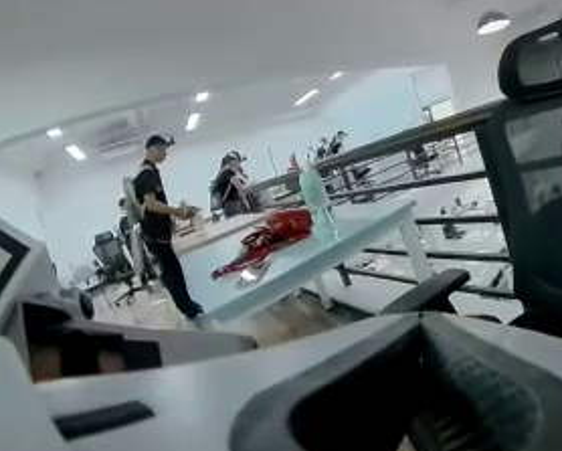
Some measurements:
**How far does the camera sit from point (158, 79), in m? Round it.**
Approx. 3.2 m.

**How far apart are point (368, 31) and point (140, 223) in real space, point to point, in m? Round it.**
Approx. 3.7 m.

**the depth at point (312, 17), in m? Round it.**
Approx. 3.4 m.

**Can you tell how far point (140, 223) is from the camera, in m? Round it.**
Approx. 3.0 m.

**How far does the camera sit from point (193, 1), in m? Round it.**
Approx. 3.0 m.

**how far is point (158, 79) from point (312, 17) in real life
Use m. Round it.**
Approx. 2.0 m.

